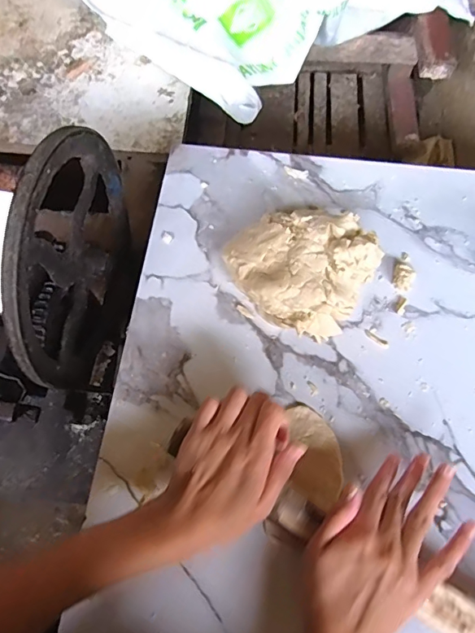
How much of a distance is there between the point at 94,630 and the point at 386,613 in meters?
0.222

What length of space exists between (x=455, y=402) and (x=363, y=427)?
0.090 metres

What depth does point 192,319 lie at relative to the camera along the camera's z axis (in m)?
0.455

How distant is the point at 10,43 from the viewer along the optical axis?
89.1cm

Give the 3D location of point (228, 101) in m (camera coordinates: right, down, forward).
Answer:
(-0.014, -0.365, 0.773)

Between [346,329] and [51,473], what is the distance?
1.456 feet

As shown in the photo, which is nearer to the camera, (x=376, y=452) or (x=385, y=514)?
(x=385, y=514)

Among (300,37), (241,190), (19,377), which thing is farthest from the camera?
(300,37)

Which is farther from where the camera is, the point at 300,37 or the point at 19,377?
the point at 300,37

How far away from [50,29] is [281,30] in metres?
0.469

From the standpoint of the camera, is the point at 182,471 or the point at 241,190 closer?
the point at 182,471

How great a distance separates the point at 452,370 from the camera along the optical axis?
1.418 feet

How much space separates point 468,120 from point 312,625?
0.929 metres

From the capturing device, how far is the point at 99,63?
0.870m

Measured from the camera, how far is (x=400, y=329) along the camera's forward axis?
1.461 ft

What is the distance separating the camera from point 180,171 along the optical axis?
52.1cm

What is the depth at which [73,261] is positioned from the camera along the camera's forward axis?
461 millimetres

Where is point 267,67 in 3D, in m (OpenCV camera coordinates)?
(0.053, -0.446, 0.818)

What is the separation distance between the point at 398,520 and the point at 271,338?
0.190 m

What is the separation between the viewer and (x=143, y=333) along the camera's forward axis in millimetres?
451

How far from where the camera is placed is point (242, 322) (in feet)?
1.486

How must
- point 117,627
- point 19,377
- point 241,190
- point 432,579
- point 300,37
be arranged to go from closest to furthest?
1. point 432,579
2. point 117,627
3. point 19,377
4. point 241,190
5. point 300,37

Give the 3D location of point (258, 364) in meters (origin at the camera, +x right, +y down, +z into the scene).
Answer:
(0.020, 0.046, 0.437)
